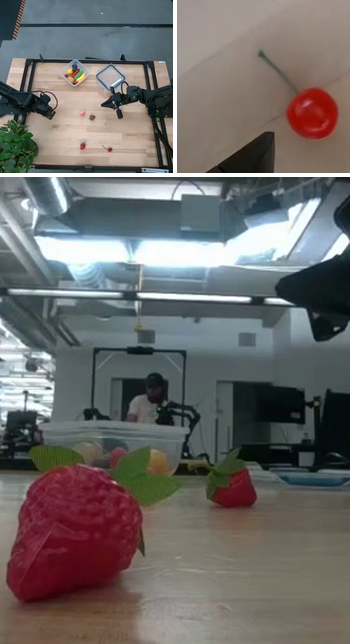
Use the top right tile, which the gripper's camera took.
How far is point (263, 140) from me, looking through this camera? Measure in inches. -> roughly 3.7 in
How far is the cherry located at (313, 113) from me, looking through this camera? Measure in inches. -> roughly 5.1 in
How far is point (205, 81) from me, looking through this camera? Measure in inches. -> roughly 5.7 in
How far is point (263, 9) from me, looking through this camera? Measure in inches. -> roughly 5.5 in
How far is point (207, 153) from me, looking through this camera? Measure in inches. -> roughly 5.9 in
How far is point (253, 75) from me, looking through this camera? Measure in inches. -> roughly 5.7 in
